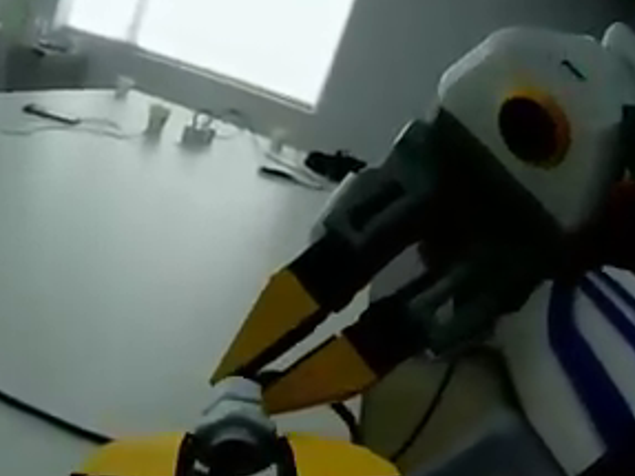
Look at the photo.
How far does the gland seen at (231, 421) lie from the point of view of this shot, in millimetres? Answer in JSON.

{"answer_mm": 105}

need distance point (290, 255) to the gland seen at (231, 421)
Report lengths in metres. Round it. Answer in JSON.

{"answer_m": 0.77}

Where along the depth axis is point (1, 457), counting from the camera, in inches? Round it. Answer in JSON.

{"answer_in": 10}

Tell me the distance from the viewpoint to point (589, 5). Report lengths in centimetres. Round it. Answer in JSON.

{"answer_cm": 200}

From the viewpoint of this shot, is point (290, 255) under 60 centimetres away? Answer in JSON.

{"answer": false}

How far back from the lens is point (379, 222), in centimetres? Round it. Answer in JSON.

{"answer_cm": 18}

